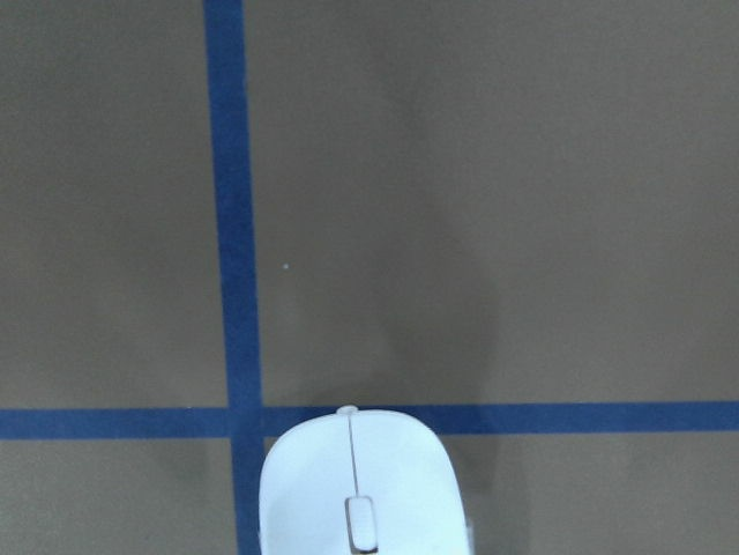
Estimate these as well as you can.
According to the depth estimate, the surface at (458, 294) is 6.0 inches from the camera.
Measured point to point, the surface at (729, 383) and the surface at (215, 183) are 6.3 inches apart.
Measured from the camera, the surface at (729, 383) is 6.3 inches away.
